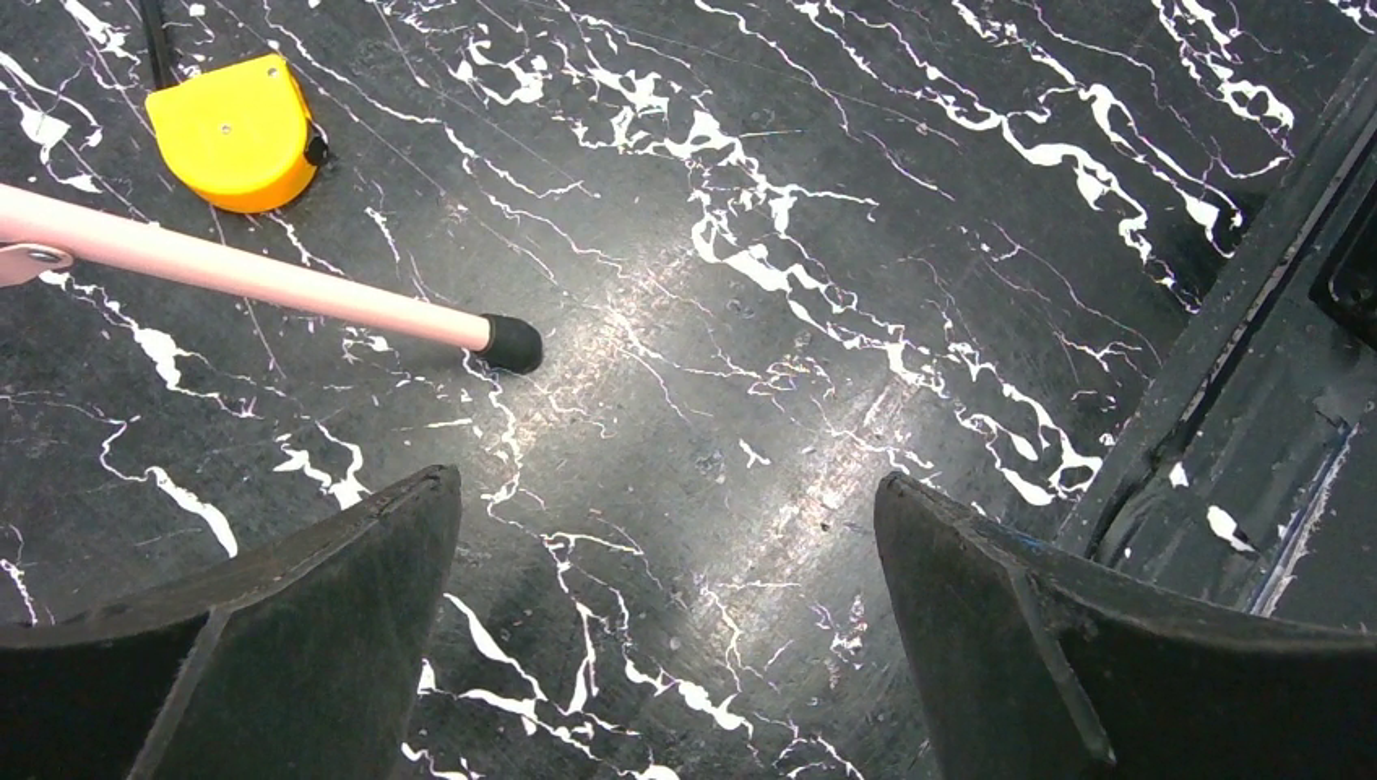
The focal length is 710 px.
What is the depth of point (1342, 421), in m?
0.34
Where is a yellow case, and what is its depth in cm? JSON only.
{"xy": [231, 117], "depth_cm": 27.9}
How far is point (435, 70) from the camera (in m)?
0.32
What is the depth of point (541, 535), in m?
0.29
